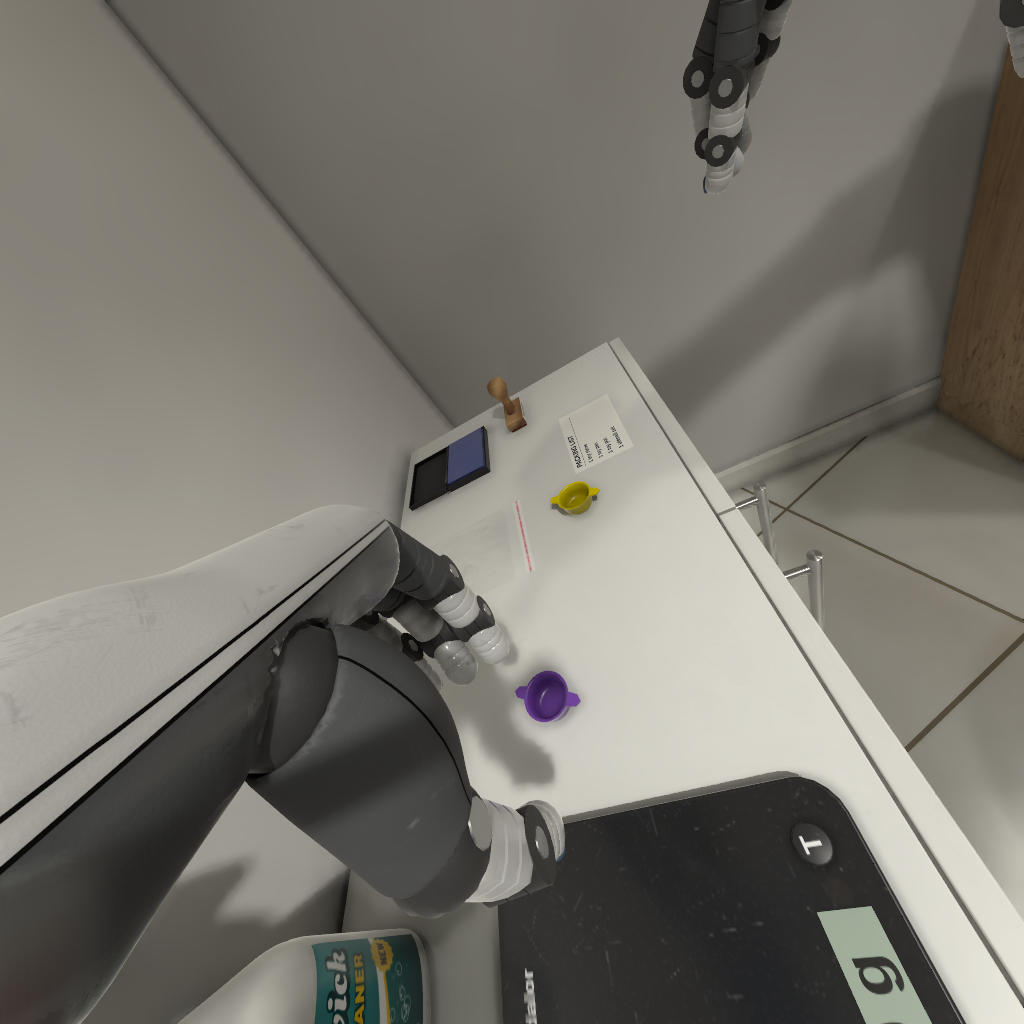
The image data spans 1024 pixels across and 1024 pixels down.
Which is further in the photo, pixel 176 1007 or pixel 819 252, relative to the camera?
pixel 819 252

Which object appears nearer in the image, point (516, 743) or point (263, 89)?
point (516, 743)

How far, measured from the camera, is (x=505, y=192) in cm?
73.6

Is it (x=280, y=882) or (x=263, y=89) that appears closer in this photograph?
(x=280, y=882)

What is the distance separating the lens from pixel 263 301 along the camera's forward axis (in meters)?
0.586

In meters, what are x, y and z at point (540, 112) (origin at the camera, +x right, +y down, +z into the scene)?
(0.046, -0.649, 0.668)

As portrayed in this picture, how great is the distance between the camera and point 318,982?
8.75 inches

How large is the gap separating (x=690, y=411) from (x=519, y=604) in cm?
88.7

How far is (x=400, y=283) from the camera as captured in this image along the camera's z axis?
0.823 meters

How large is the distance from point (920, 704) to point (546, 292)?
1.112 meters

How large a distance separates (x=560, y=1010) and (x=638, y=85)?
41.83 inches

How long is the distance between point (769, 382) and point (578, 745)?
1082mm

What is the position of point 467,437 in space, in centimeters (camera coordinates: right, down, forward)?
(-7.4, -12.3, 68.0)

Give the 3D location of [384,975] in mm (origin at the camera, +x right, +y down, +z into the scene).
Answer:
(-78, 285, 253)

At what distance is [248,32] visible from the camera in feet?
1.918

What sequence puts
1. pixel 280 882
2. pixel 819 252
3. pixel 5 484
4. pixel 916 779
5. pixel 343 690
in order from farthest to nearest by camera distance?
1. pixel 819 252
2. pixel 280 882
3. pixel 5 484
4. pixel 916 779
5. pixel 343 690

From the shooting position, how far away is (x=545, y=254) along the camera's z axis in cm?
81.0

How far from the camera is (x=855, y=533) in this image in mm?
1051

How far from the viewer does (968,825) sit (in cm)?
69.5

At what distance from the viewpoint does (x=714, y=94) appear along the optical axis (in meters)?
0.281

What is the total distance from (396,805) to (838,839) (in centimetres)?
25.1

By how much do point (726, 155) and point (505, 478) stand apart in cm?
39.0

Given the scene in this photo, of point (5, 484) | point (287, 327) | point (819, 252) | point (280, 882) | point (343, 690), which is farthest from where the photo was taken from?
point (819, 252)
